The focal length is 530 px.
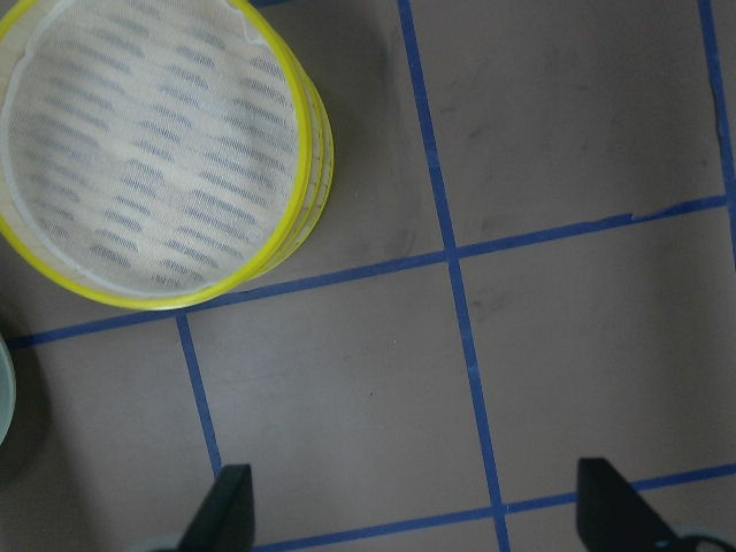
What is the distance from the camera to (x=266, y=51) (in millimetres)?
350

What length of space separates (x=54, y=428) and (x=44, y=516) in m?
0.090

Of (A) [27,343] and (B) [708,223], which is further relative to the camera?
(A) [27,343]

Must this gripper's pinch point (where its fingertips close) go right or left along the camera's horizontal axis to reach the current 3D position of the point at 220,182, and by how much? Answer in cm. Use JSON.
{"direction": "left", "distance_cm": 11.7}

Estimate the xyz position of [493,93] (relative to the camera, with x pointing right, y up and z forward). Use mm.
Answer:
(97, 146, 434)

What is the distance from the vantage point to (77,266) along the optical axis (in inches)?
14.40

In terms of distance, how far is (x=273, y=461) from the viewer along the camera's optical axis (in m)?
0.481

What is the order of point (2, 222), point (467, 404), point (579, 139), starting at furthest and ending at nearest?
point (467, 404) > point (579, 139) > point (2, 222)

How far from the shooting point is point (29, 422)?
1.586 feet

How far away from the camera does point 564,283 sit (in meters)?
0.452

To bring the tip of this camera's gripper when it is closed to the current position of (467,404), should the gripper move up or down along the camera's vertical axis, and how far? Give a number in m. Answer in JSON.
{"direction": "down", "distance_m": 0.056}

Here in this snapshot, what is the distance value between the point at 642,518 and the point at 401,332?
0.351 meters

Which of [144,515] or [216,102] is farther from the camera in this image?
[144,515]

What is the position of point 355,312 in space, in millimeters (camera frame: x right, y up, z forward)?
(-17, -35, 461)

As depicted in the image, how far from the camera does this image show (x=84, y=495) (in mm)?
492

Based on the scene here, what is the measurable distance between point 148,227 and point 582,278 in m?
0.345

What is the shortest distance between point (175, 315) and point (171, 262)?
4.36 inches

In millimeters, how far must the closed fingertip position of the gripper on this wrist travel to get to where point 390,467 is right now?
339

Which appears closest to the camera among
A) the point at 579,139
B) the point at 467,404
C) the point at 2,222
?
the point at 2,222

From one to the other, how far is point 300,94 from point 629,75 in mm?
276

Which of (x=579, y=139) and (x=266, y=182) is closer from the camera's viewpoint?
(x=266, y=182)

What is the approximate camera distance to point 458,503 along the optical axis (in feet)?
1.578

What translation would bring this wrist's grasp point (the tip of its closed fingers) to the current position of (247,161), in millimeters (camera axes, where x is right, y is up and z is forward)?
(-97, 135, 202)

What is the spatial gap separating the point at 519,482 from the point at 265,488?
23.0 centimetres

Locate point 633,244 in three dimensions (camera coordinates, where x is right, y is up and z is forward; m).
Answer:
(0.217, 0.024, 0.446)

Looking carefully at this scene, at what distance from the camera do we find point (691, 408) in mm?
463

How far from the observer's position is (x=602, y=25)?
1.393 ft
